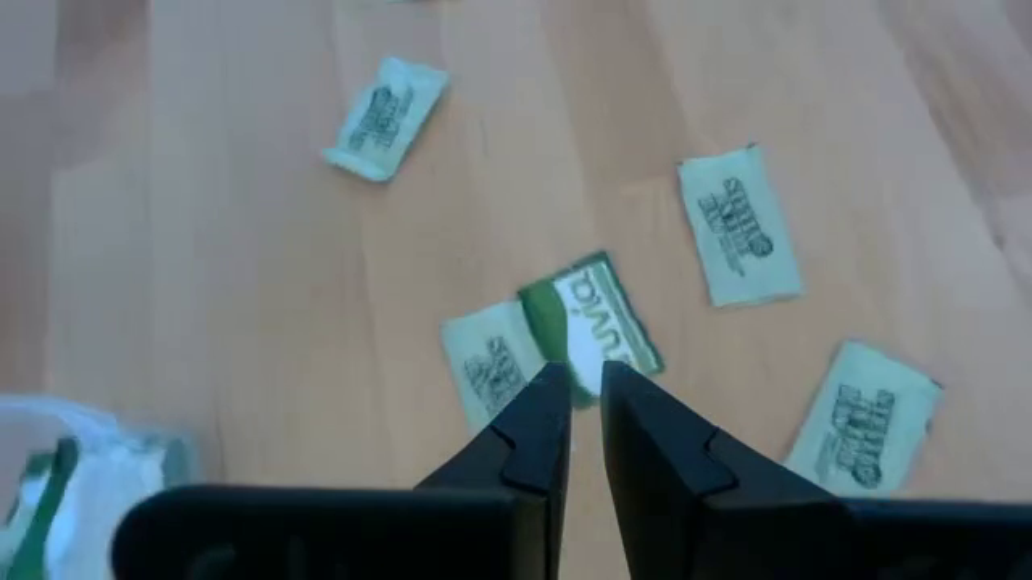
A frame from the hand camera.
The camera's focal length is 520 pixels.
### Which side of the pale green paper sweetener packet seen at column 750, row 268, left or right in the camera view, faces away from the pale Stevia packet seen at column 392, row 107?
right

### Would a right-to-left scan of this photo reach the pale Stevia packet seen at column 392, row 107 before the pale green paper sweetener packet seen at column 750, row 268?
no

